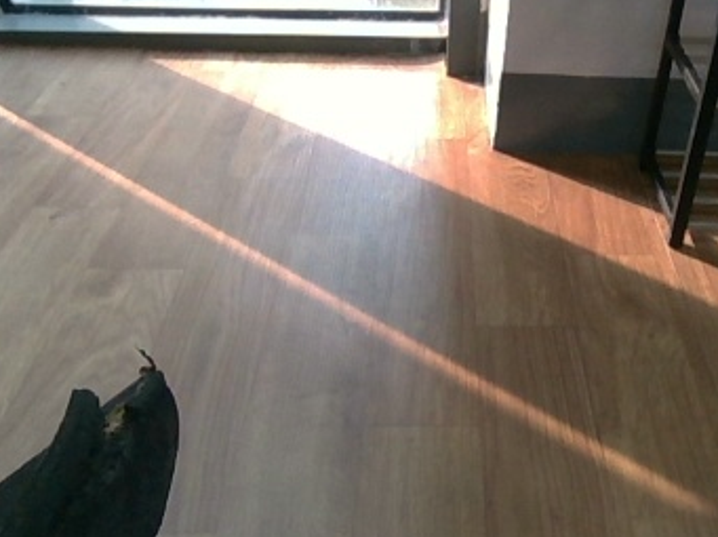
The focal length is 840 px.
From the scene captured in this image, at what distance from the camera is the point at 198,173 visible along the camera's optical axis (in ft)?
3.780

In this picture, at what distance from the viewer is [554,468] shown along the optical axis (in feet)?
2.329

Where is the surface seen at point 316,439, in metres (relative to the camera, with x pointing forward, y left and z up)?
(0.752, 0.036, -0.149)

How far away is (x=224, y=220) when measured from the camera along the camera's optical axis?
3.446 ft

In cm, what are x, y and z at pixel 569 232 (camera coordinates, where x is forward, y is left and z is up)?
(100.6, -25.7, 4.4)

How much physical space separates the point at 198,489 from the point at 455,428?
22.4 cm

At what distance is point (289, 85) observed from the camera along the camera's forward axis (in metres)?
1.401

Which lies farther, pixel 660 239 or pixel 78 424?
pixel 660 239

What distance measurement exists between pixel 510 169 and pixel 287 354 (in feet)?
1.544

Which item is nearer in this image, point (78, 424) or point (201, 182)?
point (78, 424)

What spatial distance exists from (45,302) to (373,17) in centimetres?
89.9

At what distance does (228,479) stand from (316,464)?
74 mm

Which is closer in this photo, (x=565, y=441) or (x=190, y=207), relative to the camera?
(x=565, y=441)

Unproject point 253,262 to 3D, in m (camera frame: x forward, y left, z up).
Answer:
(0.973, 0.118, 0.008)

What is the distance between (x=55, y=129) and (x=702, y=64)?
932 mm

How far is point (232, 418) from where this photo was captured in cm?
77.7

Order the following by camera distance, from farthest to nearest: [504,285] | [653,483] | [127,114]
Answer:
[127,114] > [504,285] > [653,483]

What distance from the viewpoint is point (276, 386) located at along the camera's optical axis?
806mm

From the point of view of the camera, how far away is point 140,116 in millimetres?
1310

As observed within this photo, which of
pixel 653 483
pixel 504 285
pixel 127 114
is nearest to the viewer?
pixel 653 483

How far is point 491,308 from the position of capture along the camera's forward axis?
2.907 ft

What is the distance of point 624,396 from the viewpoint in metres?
0.769

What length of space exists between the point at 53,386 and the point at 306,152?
20.33 inches
